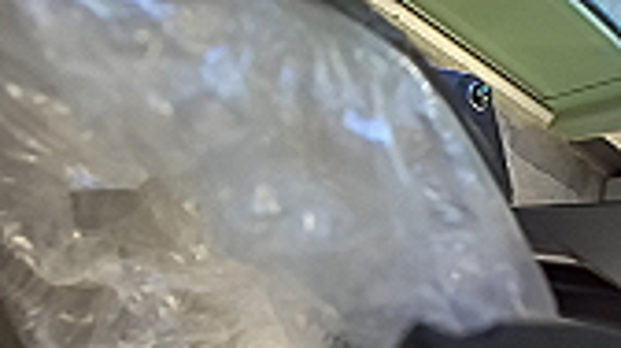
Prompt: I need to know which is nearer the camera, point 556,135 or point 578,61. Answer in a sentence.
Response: Looking at point 556,135 and point 578,61, what sits nearer the lens is point 578,61.

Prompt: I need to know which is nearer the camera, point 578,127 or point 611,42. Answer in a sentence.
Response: Looking at point 578,127 and point 611,42, what sits nearer the lens is point 611,42.

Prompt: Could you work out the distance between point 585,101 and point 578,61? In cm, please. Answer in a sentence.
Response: The distance separating point 585,101 and point 578,61 is roughly 17 centimeters.

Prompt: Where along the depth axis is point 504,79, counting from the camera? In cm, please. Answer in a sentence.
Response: Looking through the camera, point 504,79 is about 110 centimeters away.

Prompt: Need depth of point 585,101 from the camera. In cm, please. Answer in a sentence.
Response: The scene depth at point 585,101 is 106 centimeters.

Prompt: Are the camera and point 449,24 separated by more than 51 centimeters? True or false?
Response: True

